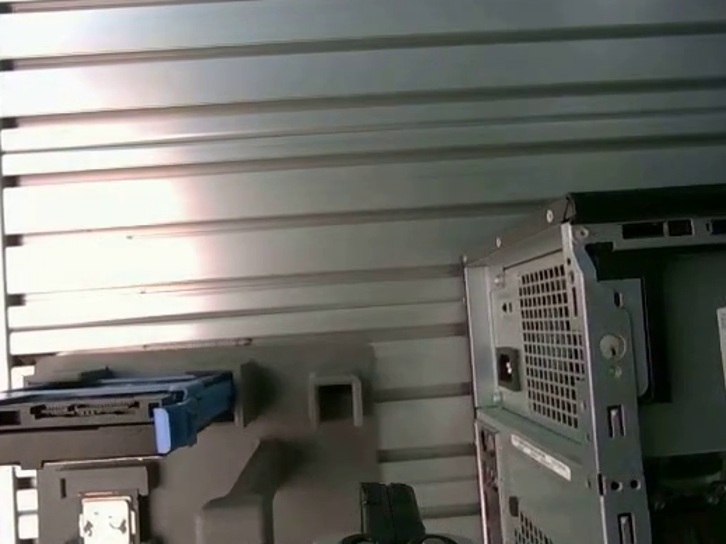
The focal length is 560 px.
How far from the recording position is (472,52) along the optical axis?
1.279 feet

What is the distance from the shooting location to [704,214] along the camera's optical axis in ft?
0.69

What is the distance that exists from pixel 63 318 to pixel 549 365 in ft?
0.99

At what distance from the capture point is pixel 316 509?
348 millimetres

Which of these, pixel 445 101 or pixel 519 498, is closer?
pixel 519 498

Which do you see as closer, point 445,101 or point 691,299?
point 691,299

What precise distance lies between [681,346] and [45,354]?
0.36 metres

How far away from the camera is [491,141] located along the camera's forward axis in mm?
384

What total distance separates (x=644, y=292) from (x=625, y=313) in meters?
0.01

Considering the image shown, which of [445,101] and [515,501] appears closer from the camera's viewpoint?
[515,501]

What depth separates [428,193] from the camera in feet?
1.24

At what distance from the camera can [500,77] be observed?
38.9 cm

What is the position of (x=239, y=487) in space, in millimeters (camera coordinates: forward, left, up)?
(240, 55, -96)

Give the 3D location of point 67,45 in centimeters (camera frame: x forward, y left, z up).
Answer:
(37.5, 20.0, 15.3)

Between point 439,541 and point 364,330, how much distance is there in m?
0.26

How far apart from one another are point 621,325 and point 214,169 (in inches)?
10.75

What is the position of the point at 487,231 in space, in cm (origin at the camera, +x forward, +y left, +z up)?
(37.8, -8.4, 2.7)

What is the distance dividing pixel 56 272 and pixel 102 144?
90 mm

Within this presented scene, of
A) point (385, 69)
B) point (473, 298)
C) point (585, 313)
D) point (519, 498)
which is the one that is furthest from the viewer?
point (385, 69)

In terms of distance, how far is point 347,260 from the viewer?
1.217 ft

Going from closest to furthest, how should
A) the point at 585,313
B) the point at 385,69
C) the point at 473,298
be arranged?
the point at 585,313
the point at 473,298
the point at 385,69

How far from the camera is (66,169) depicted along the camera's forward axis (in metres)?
0.37

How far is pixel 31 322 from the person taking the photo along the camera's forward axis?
356 mm
